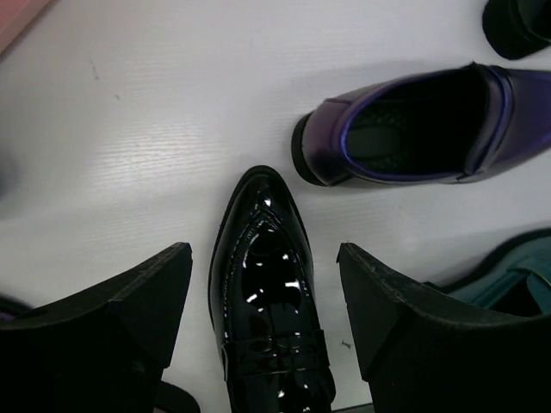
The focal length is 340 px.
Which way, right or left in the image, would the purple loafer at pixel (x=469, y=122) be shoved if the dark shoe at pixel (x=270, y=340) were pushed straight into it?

Right.

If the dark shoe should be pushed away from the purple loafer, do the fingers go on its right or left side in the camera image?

Right.

